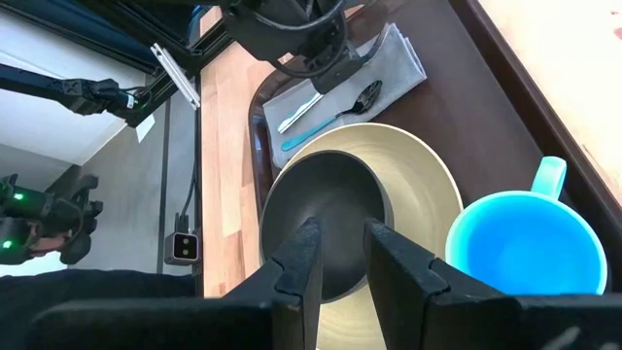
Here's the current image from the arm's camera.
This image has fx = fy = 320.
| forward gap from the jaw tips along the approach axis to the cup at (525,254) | 119 mm |
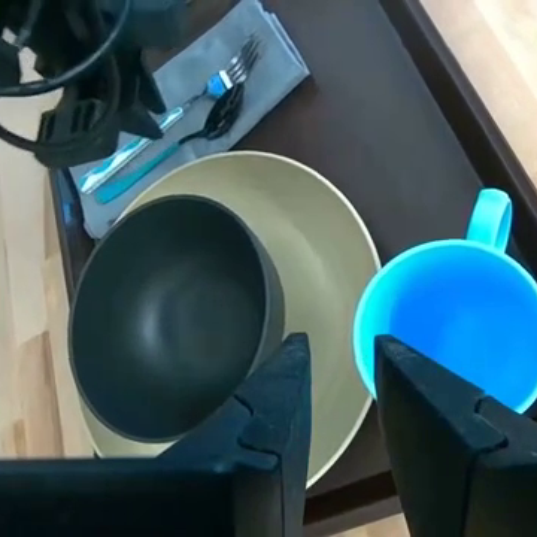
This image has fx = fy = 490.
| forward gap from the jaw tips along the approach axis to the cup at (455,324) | 143 mm |
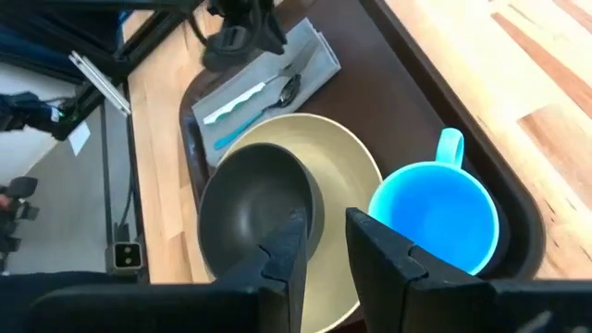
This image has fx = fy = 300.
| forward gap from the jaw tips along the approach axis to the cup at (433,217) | 143 mm |
